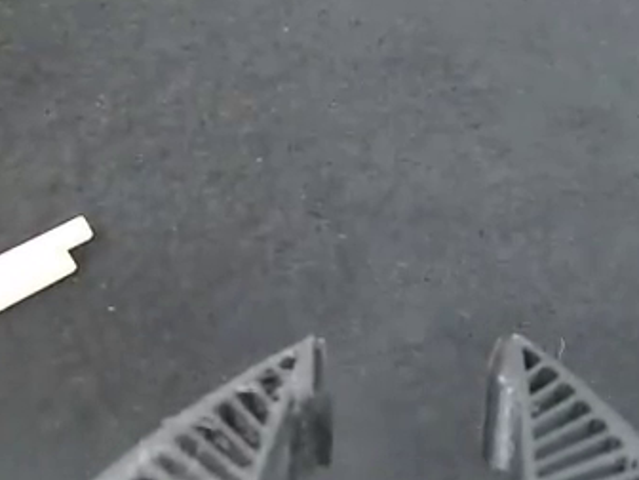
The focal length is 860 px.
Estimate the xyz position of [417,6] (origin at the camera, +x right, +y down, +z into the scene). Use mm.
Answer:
(27, -65, 240)

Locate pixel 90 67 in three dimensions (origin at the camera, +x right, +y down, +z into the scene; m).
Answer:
(-0.062, -0.047, 0.239)

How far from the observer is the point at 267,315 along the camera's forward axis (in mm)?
198

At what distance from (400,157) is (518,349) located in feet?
0.310

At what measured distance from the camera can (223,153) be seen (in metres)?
0.221

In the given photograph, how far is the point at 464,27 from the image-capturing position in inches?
9.25

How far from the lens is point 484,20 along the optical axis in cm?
23.5

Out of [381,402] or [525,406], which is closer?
[525,406]

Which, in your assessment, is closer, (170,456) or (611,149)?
(170,456)

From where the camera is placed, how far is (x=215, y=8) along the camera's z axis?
0.245 meters

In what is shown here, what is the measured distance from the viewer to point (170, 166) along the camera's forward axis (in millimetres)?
221

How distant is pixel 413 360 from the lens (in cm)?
19.0

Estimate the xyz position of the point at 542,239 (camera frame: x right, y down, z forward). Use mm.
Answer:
(53, 0, 202)

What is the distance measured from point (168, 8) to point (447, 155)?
0.092 meters

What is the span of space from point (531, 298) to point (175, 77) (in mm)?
111

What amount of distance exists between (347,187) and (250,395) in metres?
0.099

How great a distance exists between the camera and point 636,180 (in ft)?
0.679

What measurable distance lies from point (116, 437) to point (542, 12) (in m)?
0.155

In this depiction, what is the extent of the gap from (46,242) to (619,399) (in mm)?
136

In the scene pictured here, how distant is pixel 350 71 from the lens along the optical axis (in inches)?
9.09
